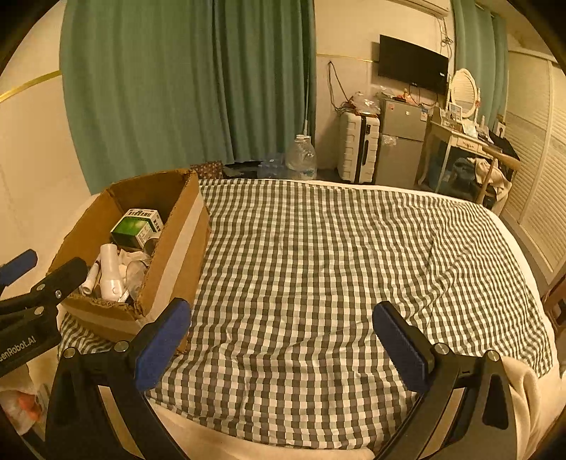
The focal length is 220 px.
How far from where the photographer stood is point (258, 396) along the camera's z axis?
8.56 inches

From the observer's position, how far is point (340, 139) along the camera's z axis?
1.70m

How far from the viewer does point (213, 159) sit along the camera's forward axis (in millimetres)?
1921

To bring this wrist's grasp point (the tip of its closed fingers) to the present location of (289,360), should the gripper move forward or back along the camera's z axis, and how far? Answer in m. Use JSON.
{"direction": "forward", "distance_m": 0.119}

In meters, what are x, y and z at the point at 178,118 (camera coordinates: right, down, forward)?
(-0.697, -0.794, 1.172)

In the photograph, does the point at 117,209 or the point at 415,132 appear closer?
the point at 117,209

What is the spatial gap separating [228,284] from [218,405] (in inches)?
7.76

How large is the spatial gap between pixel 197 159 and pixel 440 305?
1880mm

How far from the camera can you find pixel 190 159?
5.056ft

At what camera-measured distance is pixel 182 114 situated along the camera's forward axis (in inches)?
50.24

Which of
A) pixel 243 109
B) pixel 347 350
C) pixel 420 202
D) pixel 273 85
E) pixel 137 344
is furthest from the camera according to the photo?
pixel 243 109

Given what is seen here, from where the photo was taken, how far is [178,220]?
0.894 feet

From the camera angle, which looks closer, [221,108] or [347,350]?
[347,350]

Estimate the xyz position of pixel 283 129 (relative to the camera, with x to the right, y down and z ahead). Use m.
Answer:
(0.001, -1.043, 1.928)

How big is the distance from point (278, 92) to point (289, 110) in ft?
0.70

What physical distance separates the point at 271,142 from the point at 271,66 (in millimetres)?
788

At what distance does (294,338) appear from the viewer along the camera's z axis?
28.1 cm

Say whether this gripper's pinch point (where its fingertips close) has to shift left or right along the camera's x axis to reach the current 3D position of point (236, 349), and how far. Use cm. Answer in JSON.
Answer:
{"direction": "left", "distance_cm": 6.5}

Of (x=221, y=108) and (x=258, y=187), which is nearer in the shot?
(x=258, y=187)

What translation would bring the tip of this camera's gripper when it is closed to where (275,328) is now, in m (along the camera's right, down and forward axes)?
(-0.013, 0.093, 0.161)

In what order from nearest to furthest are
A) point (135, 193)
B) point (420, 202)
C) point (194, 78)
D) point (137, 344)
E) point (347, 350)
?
point (137, 344)
point (347, 350)
point (135, 193)
point (420, 202)
point (194, 78)

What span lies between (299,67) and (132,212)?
6.298 feet

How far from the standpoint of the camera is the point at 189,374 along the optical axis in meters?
0.23

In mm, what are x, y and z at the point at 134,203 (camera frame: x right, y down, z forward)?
(-315, -71, 382)

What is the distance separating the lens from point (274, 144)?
2.06 m

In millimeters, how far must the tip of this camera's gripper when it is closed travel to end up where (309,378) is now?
179

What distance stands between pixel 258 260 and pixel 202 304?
0.13m
